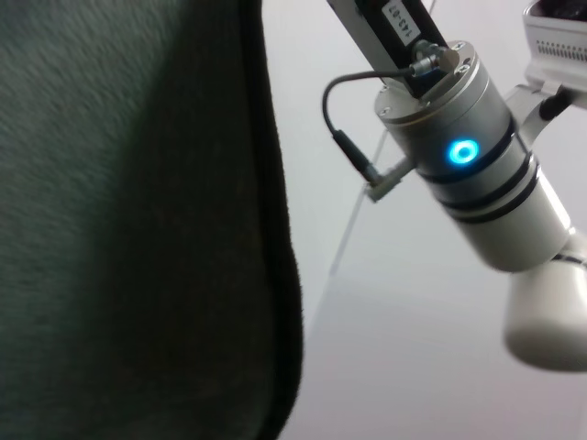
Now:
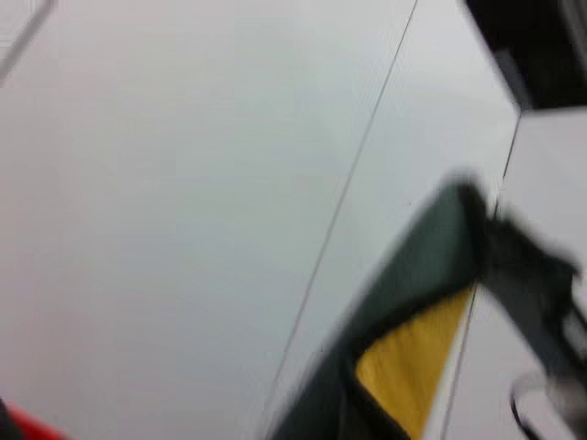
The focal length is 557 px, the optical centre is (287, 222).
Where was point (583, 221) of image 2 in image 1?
[496, 64]
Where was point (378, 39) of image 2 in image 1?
out of view
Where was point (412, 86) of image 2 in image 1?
out of view
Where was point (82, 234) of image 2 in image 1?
out of view
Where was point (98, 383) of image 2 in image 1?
out of view
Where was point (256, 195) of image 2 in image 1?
out of view
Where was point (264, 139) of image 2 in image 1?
out of view
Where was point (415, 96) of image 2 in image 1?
out of view
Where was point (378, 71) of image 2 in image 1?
out of view
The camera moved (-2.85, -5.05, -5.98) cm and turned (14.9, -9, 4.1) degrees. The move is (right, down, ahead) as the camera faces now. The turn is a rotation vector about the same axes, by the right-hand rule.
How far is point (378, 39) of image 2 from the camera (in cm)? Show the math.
In image 1: out of view, so can't triangulate
Depth ≈ 80.8 cm
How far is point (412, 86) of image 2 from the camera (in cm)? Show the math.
In image 1: out of view, so can't triangulate
Depth ≈ 88.4 cm
